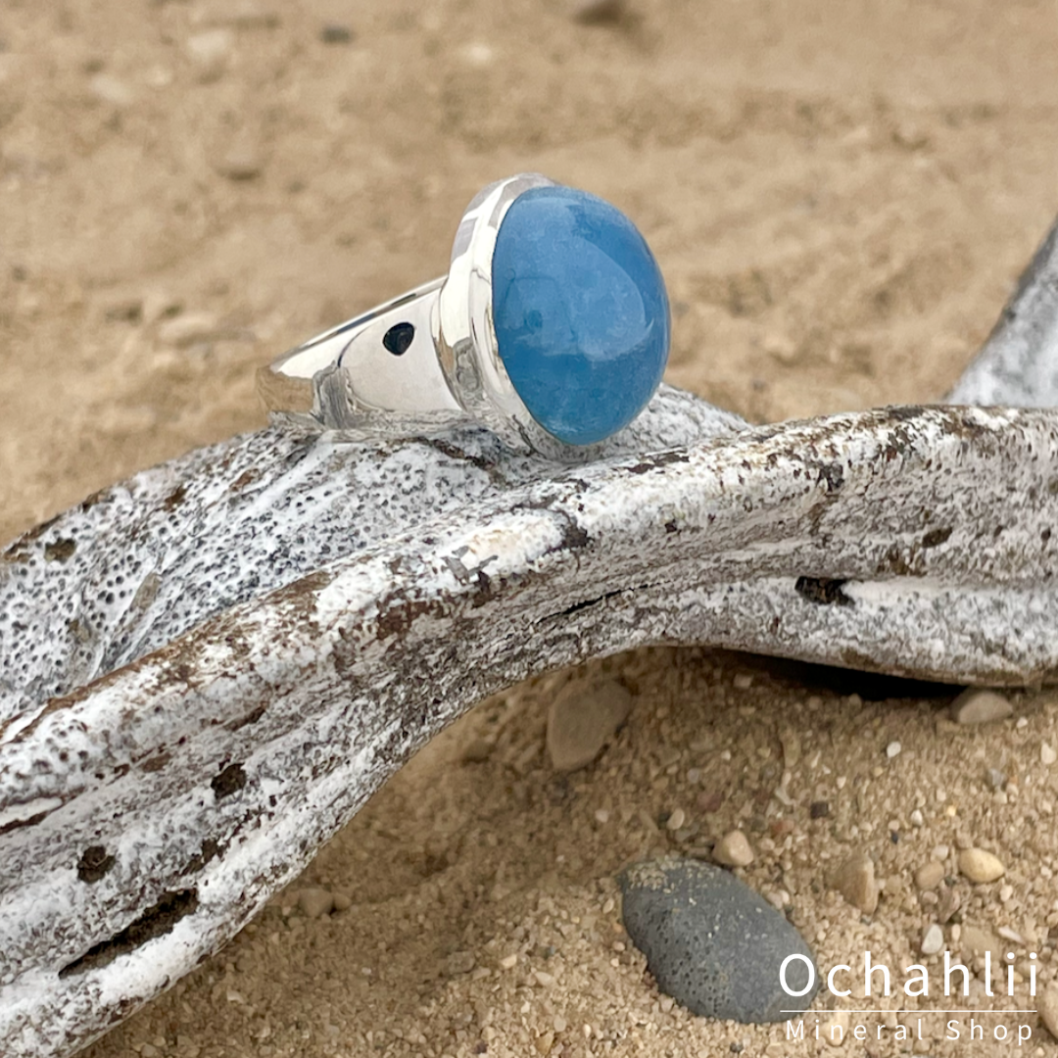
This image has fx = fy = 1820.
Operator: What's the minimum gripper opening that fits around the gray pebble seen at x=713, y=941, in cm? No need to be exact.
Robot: around 1 cm
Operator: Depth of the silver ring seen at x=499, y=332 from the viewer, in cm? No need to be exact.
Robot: around 12 cm
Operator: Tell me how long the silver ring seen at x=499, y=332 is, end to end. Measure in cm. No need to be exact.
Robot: around 3 cm
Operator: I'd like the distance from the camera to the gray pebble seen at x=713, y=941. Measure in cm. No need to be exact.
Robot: around 13 cm
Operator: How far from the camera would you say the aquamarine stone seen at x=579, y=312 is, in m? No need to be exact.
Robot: around 0.12 m
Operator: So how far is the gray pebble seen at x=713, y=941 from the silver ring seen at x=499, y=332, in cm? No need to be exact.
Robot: around 5 cm
